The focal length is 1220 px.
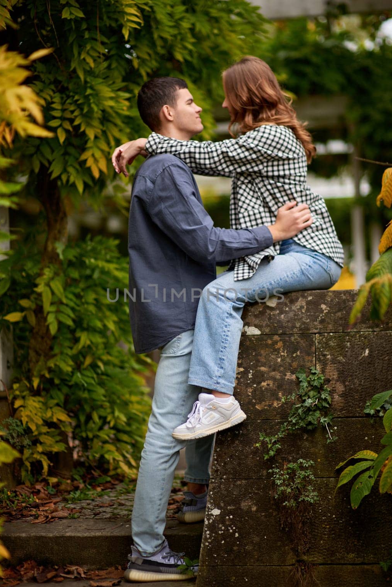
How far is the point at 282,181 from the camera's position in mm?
5047

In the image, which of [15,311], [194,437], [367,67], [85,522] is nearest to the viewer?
[194,437]

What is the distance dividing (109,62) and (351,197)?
9187mm

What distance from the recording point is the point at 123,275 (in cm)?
675

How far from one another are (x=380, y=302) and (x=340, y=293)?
1754 mm

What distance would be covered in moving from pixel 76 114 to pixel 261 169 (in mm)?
1276

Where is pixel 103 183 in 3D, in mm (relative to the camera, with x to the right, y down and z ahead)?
(-506, -605, 6659)

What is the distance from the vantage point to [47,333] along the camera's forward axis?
6675mm

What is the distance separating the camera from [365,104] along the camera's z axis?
12440 mm

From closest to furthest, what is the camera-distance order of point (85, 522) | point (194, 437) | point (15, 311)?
point (194, 437) → point (85, 522) → point (15, 311)

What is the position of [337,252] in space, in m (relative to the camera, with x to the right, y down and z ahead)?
(0.60, -0.17, 5.12)

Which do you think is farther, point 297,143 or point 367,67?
point 367,67

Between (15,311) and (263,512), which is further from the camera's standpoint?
(15,311)

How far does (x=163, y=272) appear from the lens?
4.86 metres

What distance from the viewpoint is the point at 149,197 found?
479cm

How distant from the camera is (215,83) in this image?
7277 mm

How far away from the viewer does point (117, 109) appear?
19.3 ft

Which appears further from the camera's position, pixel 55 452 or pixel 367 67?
pixel 367 67

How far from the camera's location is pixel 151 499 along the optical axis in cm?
459

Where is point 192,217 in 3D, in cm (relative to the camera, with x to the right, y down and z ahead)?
(-1, -29, 471)

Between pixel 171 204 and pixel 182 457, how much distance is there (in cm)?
488

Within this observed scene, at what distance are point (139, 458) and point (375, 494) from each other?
114 inches

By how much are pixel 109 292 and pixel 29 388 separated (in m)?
0.75
